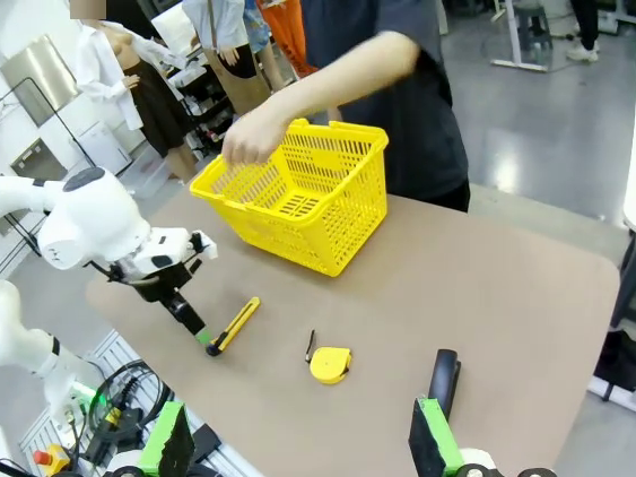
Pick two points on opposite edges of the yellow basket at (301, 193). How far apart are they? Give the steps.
Physical size ≈ 27.8 cm
Opposite edges: (268, 251), (318, 125)
Size in the image = √((318 − 268)² + (251 − 125)²) = 136 px
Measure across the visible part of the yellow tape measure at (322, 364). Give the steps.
Physical size ≈ 5.7 cm
Opposite edges: (315, 378), (332, 347)
Size in the image = √((332 − 315)² + (378 − 347)²) = 35 px
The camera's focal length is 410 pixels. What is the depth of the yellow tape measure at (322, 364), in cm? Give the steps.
Distance = focal length × physical size / size in the image = 410 × 5.7 / 35 = 66.8 cm
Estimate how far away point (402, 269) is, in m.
0.72
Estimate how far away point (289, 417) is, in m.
0.62
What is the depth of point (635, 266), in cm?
106.9
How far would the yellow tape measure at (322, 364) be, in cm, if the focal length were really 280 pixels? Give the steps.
Distance = focal length × physical size / size in the image = 280 × 5.7 / 35 = 45.6 cm
